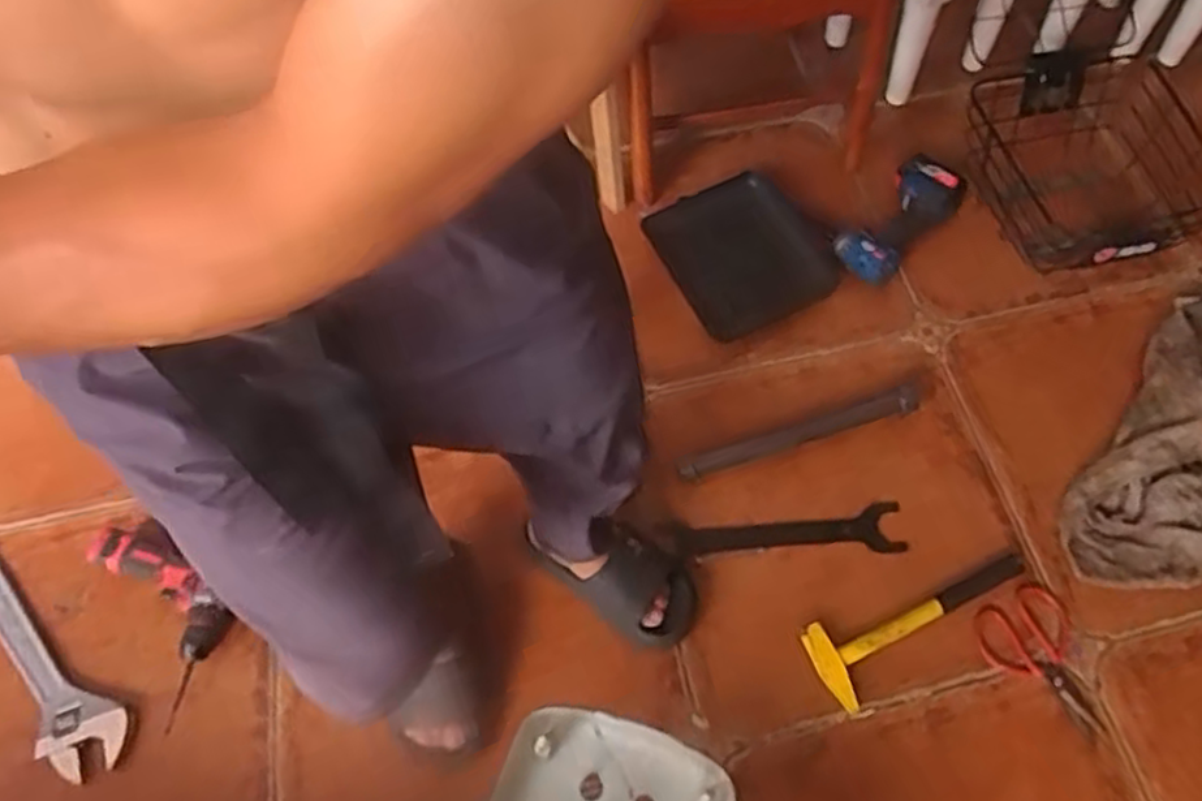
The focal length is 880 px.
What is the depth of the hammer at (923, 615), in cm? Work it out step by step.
Opposite edges: (834, 699), (1011, 549)
Real size across the view ≈ 30.5 cm
Apparent size = √((1011 − 834)² + (699 − 549)²) = 232 px
Distance from the camera = focal length × real size ÷ apparent size = 880 × 30.5 ÷ 232 = 115.7 cm
